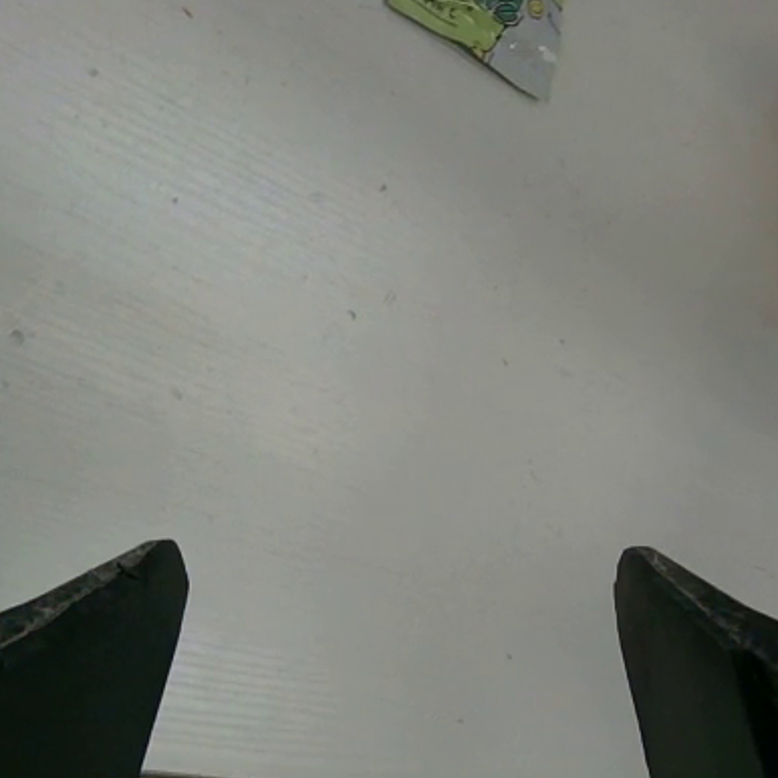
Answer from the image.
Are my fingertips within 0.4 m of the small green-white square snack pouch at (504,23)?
Yes.
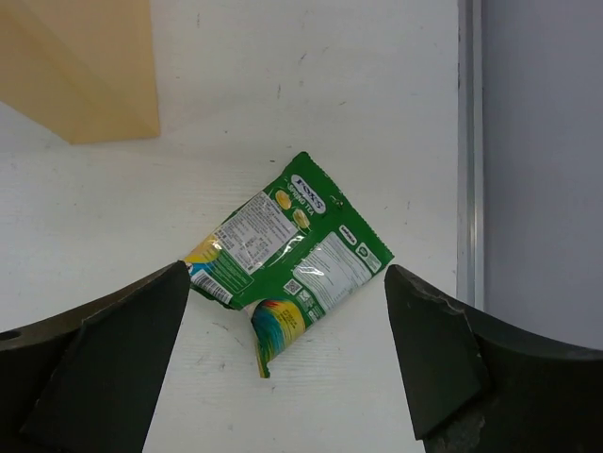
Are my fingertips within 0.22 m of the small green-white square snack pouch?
Yes.
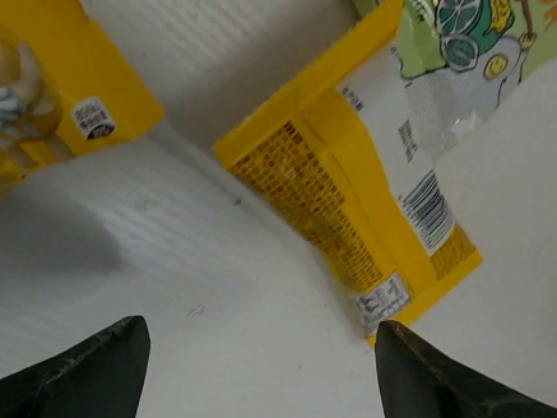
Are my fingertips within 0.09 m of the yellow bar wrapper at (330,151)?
Yes.
